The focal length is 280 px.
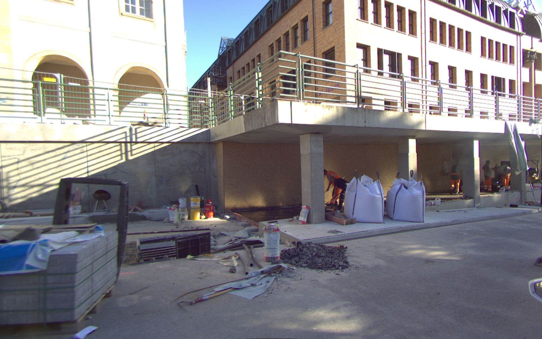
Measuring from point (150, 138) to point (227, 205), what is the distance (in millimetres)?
3572

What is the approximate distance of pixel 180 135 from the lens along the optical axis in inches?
401

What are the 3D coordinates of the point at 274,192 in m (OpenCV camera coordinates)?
(0.06, 0.83, 11.52)

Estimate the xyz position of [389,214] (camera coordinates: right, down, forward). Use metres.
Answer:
(3.50, 1.24, 8.39)

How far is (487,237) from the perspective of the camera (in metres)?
6.32

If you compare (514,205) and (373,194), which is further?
(514,205)

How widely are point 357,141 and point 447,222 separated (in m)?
6.52

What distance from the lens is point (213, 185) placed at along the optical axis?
35.8 feet

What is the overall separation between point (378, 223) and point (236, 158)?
566cm

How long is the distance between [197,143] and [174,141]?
850 millimetres

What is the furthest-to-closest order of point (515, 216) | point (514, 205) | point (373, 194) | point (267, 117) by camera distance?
point (514, 205) > point (515, 216) > point (373, 194) > point (267, 117)

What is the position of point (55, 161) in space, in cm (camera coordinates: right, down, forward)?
(-657, -28, 837)

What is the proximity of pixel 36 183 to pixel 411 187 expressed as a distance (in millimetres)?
10926

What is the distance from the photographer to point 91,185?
29.1 ft

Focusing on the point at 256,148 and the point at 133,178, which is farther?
the point at 256,148

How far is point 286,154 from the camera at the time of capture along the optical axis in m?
11.8

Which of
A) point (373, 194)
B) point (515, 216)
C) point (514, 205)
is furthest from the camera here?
point (514, 205)

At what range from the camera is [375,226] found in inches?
275

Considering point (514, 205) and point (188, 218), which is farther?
point (514, 205)

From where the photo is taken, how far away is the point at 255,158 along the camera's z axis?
11089 millimetres

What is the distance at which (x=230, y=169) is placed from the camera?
34.7 feet

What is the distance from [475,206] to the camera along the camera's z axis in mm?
10996

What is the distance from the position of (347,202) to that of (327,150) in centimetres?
534
